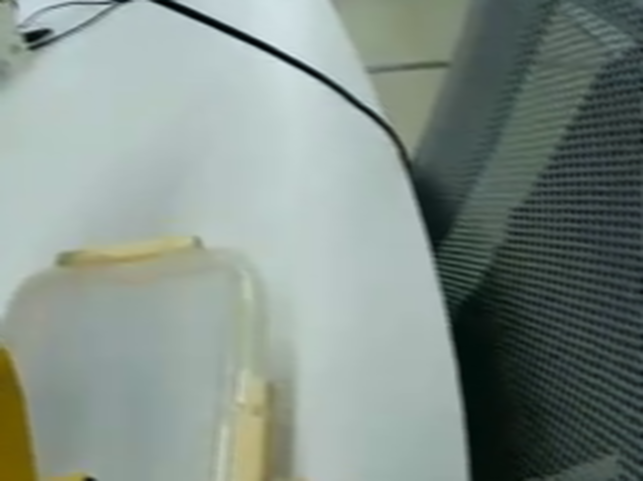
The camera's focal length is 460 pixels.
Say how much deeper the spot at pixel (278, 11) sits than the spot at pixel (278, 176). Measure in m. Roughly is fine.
0.21 m
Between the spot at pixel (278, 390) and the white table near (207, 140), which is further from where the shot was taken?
The white table near (207, 140)
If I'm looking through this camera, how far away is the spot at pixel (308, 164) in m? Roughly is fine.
0.30 m
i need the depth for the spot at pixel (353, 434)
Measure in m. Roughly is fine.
0.18 m
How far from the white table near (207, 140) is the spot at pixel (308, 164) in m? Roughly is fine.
0.09 m
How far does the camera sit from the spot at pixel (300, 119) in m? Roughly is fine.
0.34 m
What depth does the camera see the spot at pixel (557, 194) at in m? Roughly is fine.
0.20 m
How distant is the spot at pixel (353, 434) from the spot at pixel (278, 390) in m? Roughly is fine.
0.04 m
